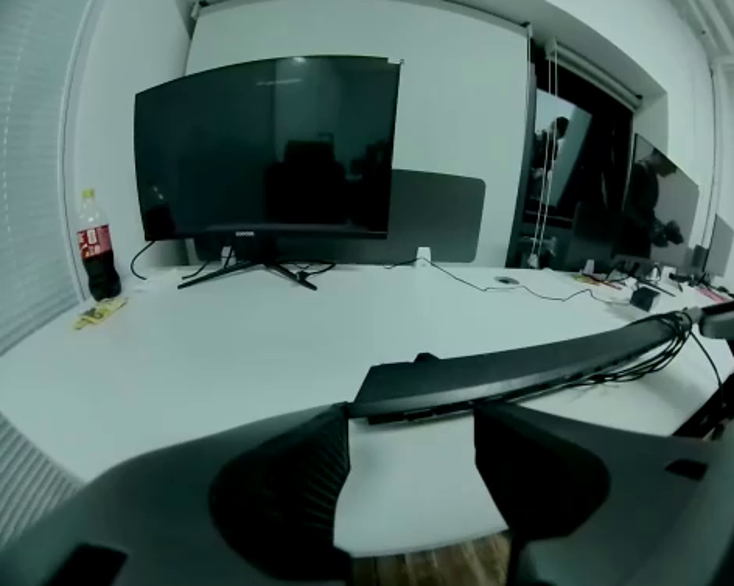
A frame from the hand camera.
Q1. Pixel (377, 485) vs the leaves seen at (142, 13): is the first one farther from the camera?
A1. No leaves in view, so I can't say.

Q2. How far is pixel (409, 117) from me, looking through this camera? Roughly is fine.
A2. Approx. 65 centimeters.

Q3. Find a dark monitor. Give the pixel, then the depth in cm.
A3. (265, 143), 42 centimeters

